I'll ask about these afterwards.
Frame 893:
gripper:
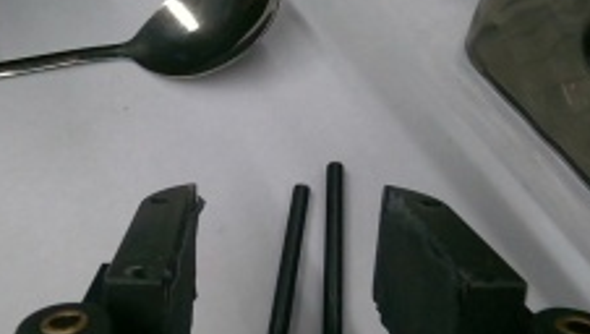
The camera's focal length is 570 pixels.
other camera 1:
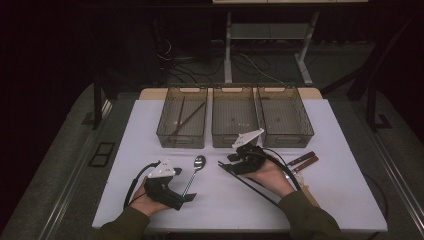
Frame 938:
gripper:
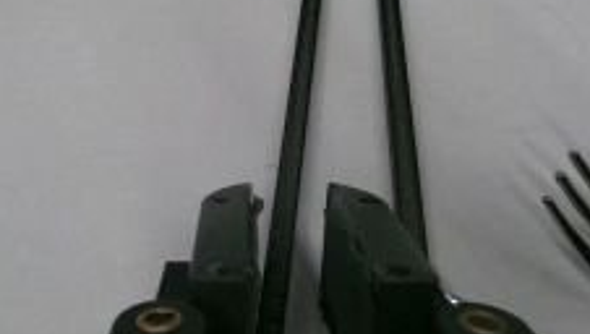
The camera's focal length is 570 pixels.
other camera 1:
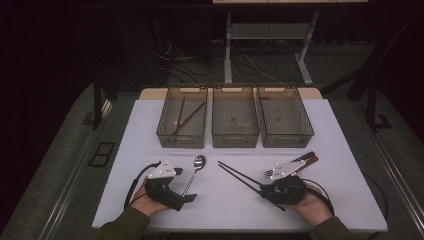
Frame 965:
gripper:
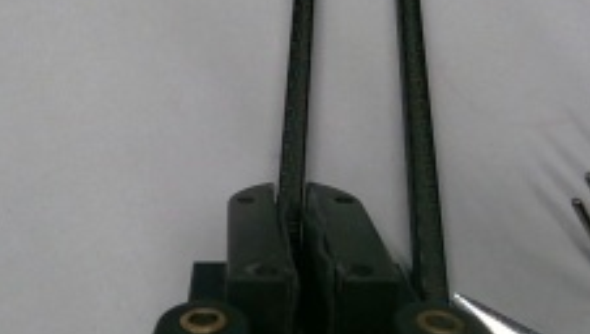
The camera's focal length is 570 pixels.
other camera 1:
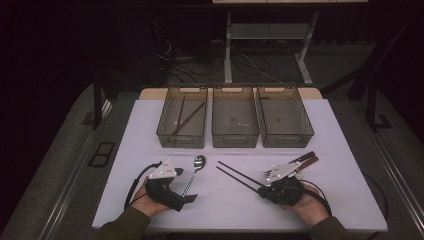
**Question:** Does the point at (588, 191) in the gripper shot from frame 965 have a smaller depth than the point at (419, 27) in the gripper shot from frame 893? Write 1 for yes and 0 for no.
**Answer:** 1

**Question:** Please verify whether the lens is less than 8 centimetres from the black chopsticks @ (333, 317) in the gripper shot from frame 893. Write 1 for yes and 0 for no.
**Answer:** 0

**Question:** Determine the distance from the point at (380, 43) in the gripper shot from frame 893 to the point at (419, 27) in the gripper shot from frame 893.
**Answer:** 1.4 centimetres

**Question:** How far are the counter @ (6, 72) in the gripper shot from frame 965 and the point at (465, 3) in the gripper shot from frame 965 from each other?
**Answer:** 10.8 centimetres

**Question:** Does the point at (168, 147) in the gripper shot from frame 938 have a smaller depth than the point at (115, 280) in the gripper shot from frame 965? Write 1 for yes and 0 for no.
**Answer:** 0

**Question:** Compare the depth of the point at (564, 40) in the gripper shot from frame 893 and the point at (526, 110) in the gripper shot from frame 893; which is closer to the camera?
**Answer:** The point at (564, 40) in the gripper shot from frame 893

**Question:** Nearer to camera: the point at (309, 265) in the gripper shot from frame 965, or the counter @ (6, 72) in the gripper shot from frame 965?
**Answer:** The point at (309, 265) in the gripper shot from frame 965

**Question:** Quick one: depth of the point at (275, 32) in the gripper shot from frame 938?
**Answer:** 14.3 centimetres

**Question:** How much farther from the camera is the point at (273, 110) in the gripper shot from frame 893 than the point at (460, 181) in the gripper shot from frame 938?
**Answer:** 4.2 centimetres

